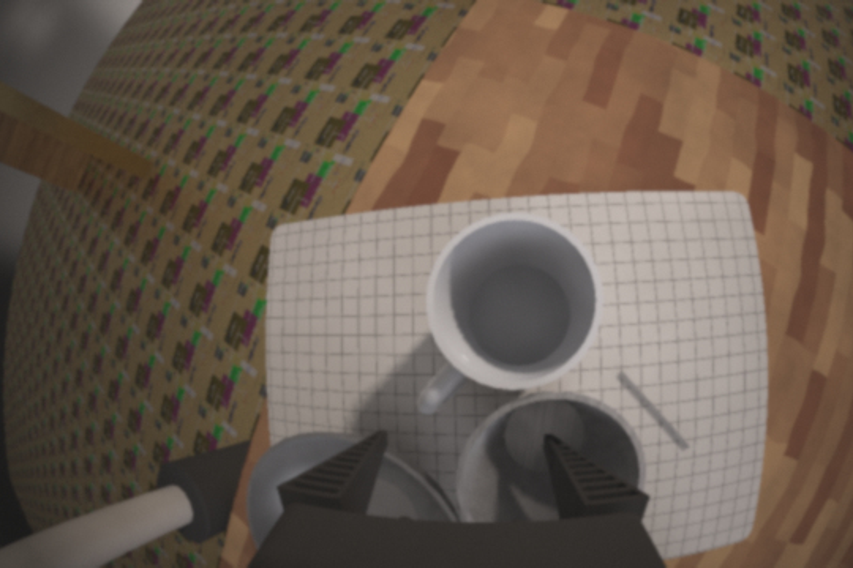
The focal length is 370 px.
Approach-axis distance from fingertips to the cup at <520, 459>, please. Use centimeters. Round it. approx. 5 centimeters
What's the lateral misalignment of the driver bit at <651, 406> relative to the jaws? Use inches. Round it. 5 inches to the right
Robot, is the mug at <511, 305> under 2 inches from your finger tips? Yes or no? no
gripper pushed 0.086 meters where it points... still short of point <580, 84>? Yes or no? yes
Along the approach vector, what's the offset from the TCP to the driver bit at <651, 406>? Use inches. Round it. approx. 2 inches
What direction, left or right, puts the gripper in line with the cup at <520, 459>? right
